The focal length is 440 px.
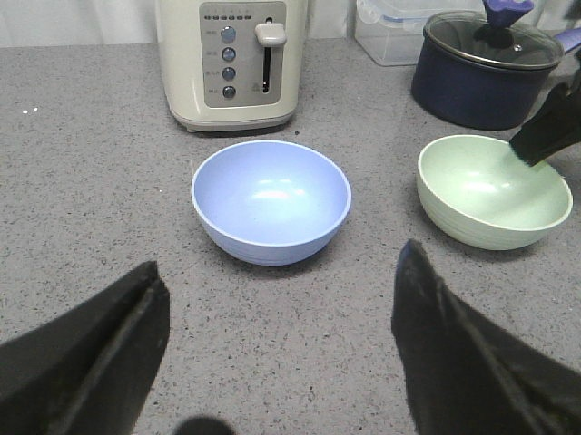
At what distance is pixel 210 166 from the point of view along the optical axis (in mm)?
392

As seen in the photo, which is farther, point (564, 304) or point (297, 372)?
point (564, 304)

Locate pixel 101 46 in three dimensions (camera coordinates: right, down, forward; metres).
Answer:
(-0.281, -0.223, 0.663)

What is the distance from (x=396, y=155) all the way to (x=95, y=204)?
1.057 ft

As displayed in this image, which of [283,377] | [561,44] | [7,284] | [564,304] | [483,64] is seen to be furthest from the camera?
[561,44]

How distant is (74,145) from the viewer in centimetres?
48.3

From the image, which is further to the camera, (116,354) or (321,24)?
(321,24)

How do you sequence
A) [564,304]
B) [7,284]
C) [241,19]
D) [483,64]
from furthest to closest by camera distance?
1. [483,64]
2. [241,19]
3. [564,304]
4. [7,284]

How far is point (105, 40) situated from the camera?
66.6 cm

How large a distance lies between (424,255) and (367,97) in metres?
0.532

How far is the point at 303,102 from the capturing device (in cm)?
58.6

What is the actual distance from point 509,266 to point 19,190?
456 mm

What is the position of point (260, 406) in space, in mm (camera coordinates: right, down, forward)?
(-20, 136, 292)

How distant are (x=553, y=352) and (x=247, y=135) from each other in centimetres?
36.2

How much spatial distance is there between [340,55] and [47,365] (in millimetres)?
693

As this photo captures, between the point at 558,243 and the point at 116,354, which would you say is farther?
the point at 558,243

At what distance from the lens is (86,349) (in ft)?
0.248

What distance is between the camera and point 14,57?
616 mm

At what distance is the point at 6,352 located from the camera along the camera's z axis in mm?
71

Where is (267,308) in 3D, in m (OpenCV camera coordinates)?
(-0.019, 0.087, 0.347)

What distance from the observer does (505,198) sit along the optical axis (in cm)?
45.2

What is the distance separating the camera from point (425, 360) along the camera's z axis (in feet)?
0.314

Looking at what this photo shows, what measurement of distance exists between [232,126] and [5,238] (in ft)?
0.790
